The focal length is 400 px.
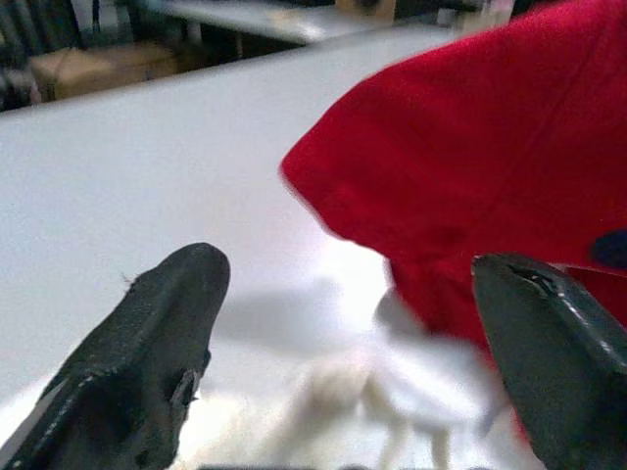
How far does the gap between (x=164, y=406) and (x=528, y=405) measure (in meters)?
0.07

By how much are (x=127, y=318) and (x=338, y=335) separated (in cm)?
16.6

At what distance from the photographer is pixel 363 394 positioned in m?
0.18

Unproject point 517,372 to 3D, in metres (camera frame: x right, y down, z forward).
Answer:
(0.040, 0.028, 0.080)

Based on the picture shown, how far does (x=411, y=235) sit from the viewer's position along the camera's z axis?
21.2cm

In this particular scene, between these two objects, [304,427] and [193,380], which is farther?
[304,427]

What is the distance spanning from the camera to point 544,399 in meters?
0.07

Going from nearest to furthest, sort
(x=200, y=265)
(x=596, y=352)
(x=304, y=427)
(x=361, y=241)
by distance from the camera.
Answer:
(x=596, y=352), (x=200, y=265), (x=304, y=427), (x=361, y=241)

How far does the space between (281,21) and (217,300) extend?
99.4cm

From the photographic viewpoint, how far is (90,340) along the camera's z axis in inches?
2.44

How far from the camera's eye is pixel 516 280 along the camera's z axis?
81 mm

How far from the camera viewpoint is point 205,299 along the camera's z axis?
8.5 cm

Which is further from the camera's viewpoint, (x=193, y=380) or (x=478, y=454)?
(x=478, y=454)

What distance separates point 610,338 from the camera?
63 mm

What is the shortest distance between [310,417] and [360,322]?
73 mm

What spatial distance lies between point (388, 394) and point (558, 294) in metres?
0.12

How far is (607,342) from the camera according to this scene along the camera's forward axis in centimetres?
6.2

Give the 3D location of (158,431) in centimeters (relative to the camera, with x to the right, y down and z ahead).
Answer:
(-2.7, 3.3, 6.6)

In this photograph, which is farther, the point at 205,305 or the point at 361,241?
the point at 361,241

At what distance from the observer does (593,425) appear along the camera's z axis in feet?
0.20

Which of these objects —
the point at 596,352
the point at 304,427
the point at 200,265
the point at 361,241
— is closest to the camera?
the point at 596,352

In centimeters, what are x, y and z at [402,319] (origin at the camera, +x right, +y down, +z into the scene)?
(4.9, 4.9, 23.2)
